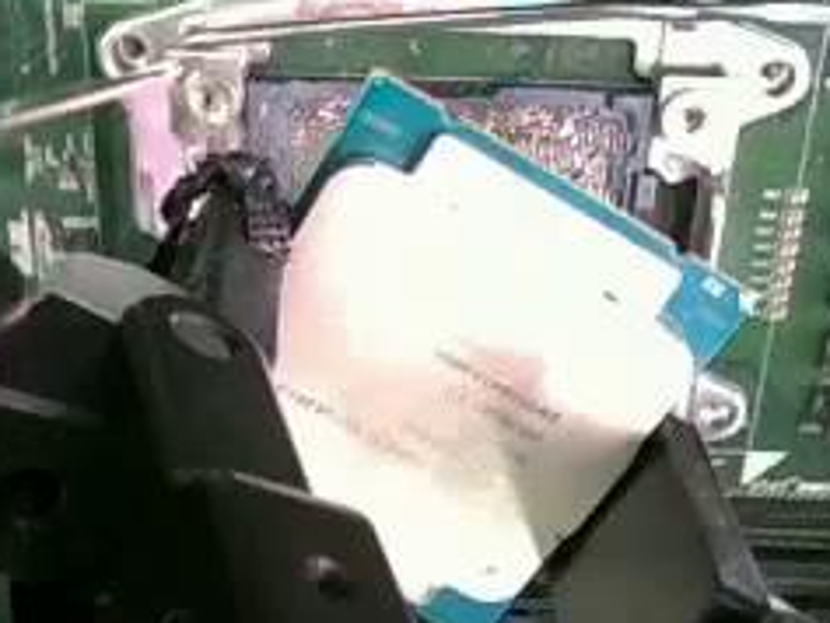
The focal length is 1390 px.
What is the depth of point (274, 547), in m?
0.09
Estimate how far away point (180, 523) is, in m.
0.09
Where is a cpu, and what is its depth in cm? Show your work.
Pixel: (464, 386)
Endpoints: (280, 270), (619, 474)
Span in pixels = sqrt((619 - 280)**2 + (474 - 270)**2) = 396 px
Real span ~ 4.3 cm
Distance = focal length * real span / span in pixels = 1390 * 4.3 / 396 = 15.1 cm
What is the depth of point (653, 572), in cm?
14.2
